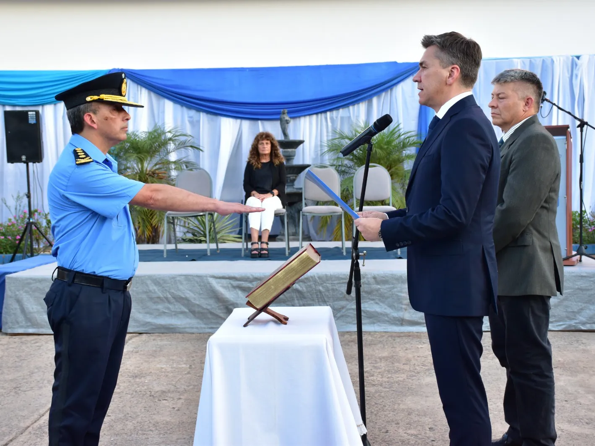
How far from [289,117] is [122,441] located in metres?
6.99

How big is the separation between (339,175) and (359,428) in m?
6.54

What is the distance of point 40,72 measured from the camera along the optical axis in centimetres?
943

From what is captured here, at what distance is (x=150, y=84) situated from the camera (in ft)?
30.4

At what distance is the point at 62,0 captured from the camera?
9.74m

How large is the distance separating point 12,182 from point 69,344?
8549 millimetres

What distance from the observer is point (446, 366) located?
6.42 feet

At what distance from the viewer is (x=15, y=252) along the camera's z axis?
20.3 feet

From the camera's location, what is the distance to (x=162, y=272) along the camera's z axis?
15.9 ft

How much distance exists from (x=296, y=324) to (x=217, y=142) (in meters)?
7.36

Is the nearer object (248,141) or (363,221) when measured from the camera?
(363,221)

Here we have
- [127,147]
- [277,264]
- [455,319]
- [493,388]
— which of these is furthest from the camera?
[127,147]

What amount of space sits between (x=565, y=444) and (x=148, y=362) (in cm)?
273

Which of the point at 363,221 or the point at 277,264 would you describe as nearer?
the point at 363,221

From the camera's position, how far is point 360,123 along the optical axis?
920cm

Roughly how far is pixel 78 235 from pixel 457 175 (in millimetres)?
1343

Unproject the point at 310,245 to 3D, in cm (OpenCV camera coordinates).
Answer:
(5, 9, 225)

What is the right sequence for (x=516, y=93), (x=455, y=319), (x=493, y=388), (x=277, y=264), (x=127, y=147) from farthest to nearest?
1. (x=127, y=147)
2. (x=277, y=264)
3. (x=493, y=388)
4. (x=516, y=93)
5. (x=455, y=319)

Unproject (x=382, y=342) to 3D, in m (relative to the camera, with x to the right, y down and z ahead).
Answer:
(0.67, 0.93, 4.53)

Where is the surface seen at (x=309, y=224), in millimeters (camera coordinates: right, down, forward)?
(191, 30, 9100)

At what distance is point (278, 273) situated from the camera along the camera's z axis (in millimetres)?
2323

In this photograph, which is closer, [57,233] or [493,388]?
[57,233]

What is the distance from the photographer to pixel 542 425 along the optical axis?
2377 millimetres
